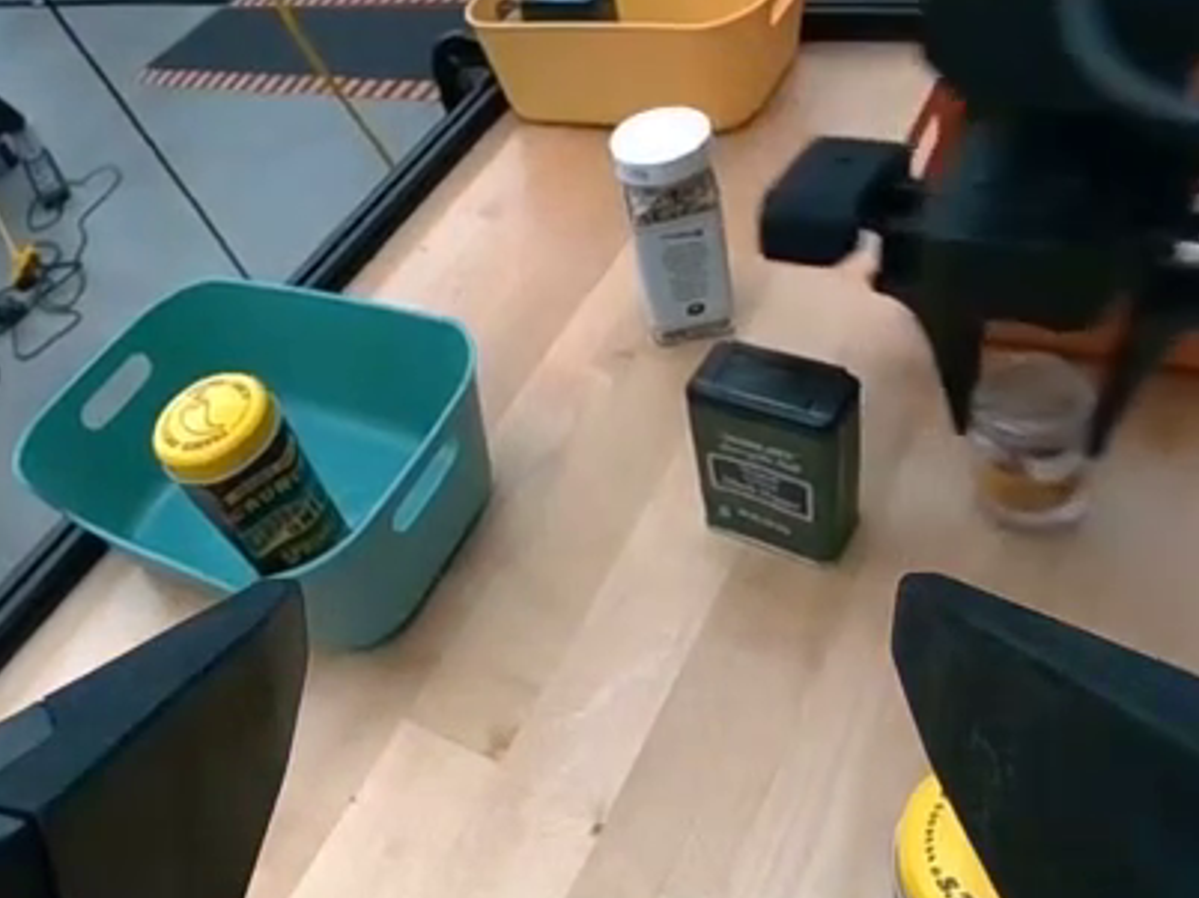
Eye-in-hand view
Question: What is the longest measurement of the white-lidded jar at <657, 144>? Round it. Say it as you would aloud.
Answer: eleven centimetres

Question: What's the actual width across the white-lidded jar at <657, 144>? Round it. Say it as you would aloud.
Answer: four centimetres

